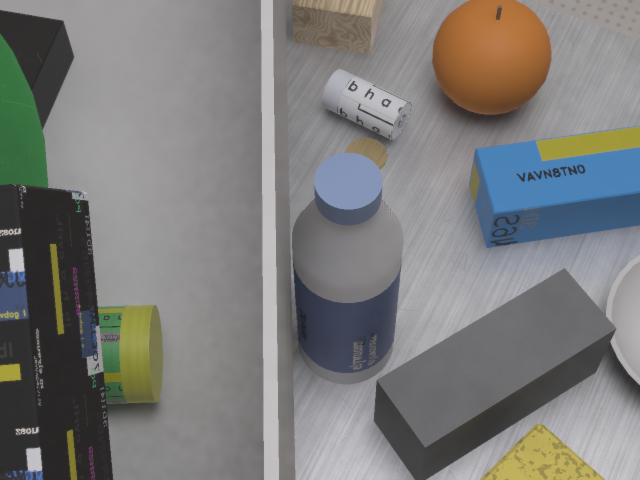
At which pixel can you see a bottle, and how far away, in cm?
[347,272], 52.4 cm

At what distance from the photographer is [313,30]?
2.408ft

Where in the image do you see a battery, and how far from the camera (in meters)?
[366, 104], 0.693 meters

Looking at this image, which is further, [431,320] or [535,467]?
[431,320]

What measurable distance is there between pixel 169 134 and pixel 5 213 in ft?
1.342

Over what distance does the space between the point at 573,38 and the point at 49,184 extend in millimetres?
349

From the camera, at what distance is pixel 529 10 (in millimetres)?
683

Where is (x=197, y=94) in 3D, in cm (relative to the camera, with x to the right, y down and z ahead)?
(-7.8, -9.2, 72.4)

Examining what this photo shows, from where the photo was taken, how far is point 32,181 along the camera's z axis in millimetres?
514

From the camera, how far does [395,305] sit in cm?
57.9

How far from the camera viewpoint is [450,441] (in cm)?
56.5

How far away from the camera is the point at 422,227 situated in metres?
0.675

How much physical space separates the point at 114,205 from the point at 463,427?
0.255 metres

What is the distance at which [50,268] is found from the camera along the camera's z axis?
321mm

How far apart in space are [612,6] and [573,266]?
1030 millimetres

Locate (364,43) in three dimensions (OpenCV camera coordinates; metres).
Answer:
(0.029, -0.126, 0.734)

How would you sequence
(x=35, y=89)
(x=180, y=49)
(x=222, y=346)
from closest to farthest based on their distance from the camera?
(x=222, y=346), (x=35, y=89), (x=180, y=49)

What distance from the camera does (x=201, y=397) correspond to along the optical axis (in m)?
0.617

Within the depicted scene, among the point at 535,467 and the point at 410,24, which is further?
the point at 410,24
